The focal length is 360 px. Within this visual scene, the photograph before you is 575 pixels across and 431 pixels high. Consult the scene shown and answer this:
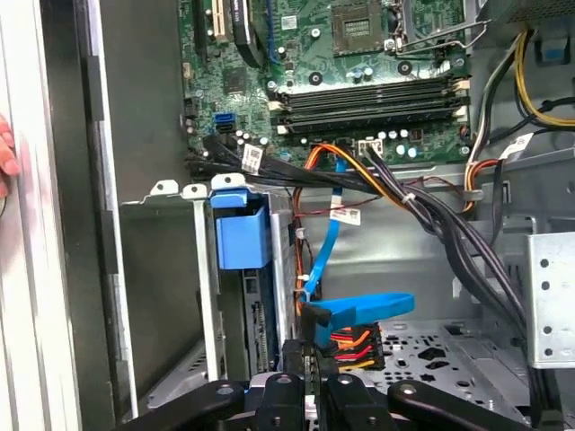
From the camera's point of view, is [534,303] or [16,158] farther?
[16,158]

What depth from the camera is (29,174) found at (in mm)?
372

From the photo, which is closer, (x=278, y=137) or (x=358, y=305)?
(x=358, y=305)

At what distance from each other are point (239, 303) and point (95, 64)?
14.0cm

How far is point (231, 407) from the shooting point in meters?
0.102

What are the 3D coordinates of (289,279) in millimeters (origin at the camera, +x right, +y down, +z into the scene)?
(3, 39, 229)

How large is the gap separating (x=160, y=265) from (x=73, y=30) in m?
0.156

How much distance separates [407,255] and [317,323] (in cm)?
21.4

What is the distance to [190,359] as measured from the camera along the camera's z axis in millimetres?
254

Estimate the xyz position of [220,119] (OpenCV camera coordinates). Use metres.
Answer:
(-0.057, -0.089, 0.316)

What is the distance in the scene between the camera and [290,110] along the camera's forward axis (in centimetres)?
30.5

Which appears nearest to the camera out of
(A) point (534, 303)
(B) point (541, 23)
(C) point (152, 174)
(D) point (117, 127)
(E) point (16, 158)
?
(A) point (534, 303)

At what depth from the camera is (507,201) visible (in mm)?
240

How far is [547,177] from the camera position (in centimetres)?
19.5

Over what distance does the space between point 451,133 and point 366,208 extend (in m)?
0.095

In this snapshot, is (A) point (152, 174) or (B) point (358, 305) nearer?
(B) point (358, 305)

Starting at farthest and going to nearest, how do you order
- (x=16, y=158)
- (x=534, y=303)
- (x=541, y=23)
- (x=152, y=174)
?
(x=16, y=158) > (x=541, y=23) > (x=152, y=174) > (x=534, y=303)

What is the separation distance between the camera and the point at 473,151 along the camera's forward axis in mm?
284

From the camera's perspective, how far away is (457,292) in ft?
0.857

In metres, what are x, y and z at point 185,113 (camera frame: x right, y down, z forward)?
(-0.089, -0.094, 0.317)

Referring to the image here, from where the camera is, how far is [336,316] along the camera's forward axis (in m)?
0.141

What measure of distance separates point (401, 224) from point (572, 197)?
0.500ft

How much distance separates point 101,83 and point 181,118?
0.444 ft
